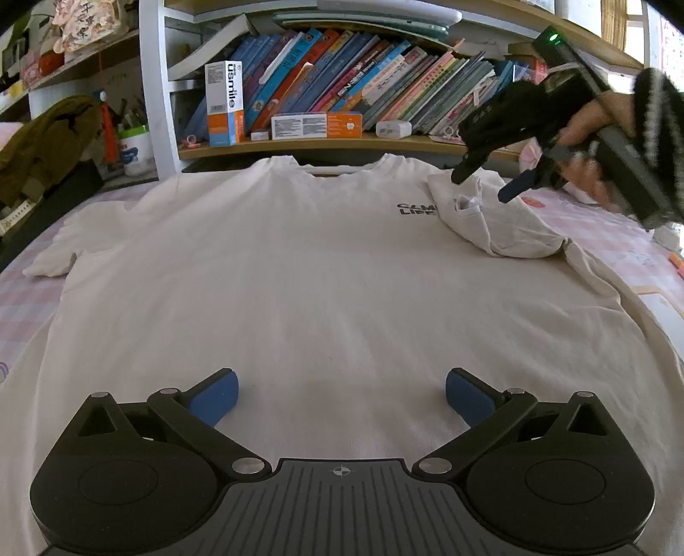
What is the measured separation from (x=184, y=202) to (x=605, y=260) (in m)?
0.493

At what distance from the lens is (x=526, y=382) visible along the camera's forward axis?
0.473 ft

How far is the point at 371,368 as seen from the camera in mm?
158

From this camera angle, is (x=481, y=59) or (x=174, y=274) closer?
(x=174, y=274)

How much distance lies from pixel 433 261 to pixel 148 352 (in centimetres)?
21.1

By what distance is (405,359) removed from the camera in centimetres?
16.1

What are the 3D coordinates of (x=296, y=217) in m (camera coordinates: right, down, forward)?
(-0.045, -0.072, 0.300)

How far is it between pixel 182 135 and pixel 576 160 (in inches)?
23.10

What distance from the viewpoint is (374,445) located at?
0.402 ft

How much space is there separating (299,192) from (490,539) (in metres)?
0.359

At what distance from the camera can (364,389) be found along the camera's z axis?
14.7cm

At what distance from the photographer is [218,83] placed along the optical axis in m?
0.380

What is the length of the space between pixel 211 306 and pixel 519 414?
0.603 ft

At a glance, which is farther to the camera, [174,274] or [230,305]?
[174,274]

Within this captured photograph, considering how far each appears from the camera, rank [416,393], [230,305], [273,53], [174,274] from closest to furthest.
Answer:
1. [416,393]
2. [230,305]
3. [174,274]
4. [273,53]

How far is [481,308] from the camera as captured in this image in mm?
193

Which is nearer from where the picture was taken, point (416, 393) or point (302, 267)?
point (416, 393)

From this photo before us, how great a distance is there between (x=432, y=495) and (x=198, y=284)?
21.0 centimetres

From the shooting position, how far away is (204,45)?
0.363 m

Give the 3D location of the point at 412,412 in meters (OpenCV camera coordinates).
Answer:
(0.032, 0.055, 0.136)

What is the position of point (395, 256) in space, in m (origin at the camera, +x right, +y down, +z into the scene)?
(0.041, -0.027, 0.244)

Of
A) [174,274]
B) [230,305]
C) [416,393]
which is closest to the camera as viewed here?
[416,393]

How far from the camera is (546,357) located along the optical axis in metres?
0.157
